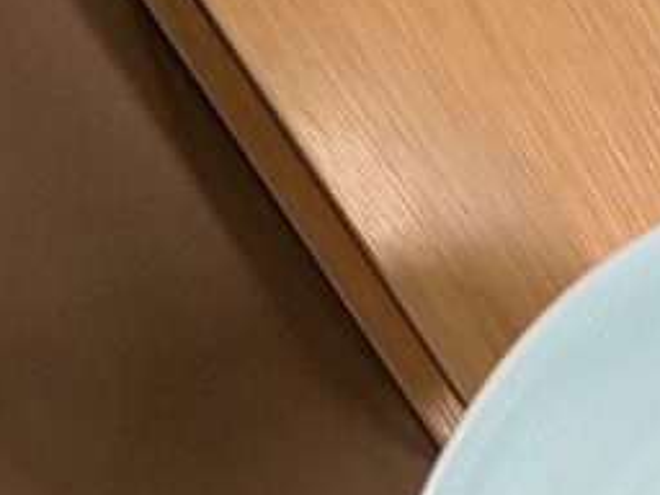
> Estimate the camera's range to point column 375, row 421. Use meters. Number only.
0.501
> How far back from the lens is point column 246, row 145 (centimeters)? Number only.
49.1
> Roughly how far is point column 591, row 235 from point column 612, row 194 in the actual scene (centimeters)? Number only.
1.7
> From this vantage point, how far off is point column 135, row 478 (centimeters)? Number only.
48.4
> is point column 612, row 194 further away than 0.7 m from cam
No.
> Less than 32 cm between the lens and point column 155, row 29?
No.
